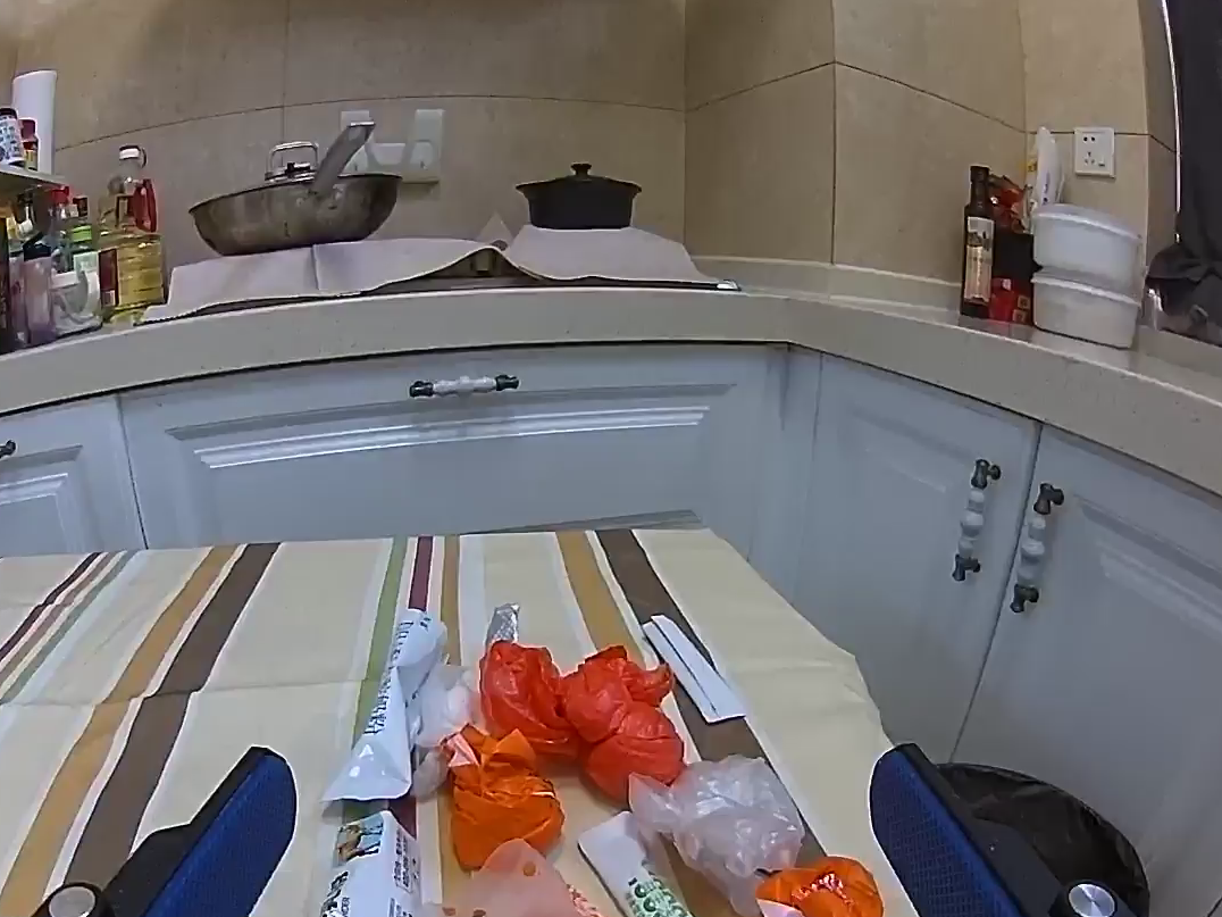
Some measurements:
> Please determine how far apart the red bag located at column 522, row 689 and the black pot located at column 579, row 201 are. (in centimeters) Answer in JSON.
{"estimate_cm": 86.9}
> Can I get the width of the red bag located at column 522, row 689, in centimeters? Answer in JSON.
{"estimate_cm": 3.3}
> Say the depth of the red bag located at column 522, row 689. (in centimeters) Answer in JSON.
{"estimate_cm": 28.8}
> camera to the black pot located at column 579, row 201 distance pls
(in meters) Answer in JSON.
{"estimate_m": 0.936}
